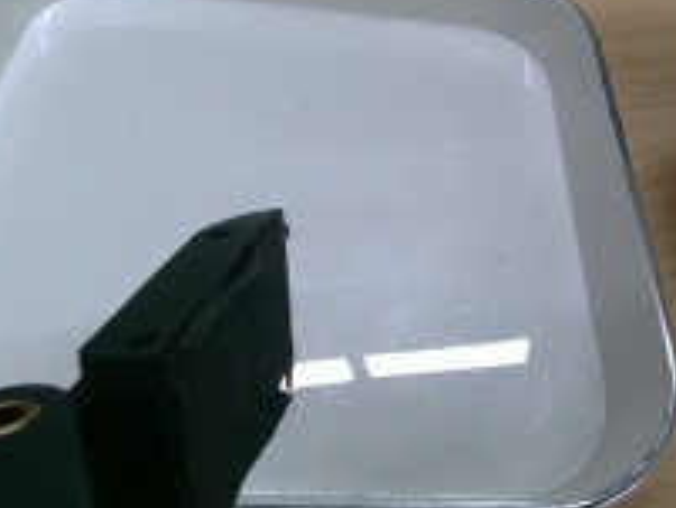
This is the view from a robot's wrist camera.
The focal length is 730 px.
From where this photo was taken, how far away is pixel (563, 210)? No need to be exact. Spell it out. seventeen centimetres
Does pixel (566, 395) appear deeper in the image than pixel (149, 102)? Return a boolean. false
what is distance of pixel (432, 99) to the camera
No need to be exact. Spell it out. nineteen centimetres
What's the z-distance of pixel (304, 173) from the camera? No need to be exact. Spell it out. seventeen centimetres
What is the true 3D distance from pixel (566, 395) to pixel (149, 102)? No need to be exact. Spell it out. twelve centimetres
What's the range from the camera to pixel (418, 324)? No need to be exact. Spell it out. fifteen centimetres
